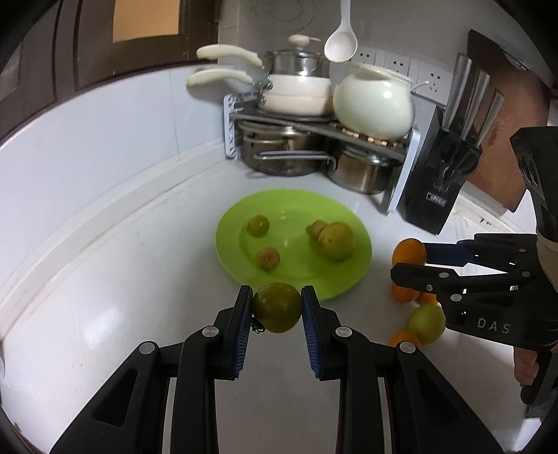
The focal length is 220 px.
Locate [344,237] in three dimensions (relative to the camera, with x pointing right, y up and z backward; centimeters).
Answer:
(8.4, 0.0, -25.6)

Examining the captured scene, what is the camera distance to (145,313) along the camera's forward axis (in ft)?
0.689

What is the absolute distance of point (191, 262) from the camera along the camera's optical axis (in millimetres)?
274

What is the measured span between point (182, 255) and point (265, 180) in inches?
9.55

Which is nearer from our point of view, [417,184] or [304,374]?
[304,374]

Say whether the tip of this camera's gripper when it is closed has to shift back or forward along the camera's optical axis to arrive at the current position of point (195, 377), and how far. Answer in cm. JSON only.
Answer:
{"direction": "back", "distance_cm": 7.9}

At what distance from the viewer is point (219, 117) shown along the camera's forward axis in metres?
0.441

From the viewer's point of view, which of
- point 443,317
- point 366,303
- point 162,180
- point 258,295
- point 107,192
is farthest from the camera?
point 162,180

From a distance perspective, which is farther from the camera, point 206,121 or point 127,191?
point 206,121

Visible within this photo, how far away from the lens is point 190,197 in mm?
386

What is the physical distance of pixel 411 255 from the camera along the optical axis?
145 millimetres

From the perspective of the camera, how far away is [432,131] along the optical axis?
0.274 metres

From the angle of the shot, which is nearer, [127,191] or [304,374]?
[304,374]

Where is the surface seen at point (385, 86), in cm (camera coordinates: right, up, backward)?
(16.8, 23.3, -23.8)

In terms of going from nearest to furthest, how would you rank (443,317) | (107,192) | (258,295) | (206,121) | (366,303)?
(258,295) → (443,317) → (366,303) → (107,192) → (206,121)

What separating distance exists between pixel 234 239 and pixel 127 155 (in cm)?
25.9

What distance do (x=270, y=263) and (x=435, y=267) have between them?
179 millimetres

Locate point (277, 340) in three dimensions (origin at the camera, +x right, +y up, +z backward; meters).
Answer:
(0.001, -0.107, -0.204)

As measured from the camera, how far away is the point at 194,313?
22.0 cm

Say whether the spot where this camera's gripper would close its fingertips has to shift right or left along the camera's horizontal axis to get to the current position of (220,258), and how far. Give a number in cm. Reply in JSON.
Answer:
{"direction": "left", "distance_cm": 6.9}

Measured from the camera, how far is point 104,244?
28.2cm

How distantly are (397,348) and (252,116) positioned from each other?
440 millimetres

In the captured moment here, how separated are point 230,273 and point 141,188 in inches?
10.37

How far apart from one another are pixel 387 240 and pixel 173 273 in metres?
0.330

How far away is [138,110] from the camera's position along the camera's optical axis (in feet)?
0.886

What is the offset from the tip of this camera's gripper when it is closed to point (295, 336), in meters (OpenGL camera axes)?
(0.020, -0.069, -0.078)

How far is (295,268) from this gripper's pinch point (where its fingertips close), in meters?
0.141
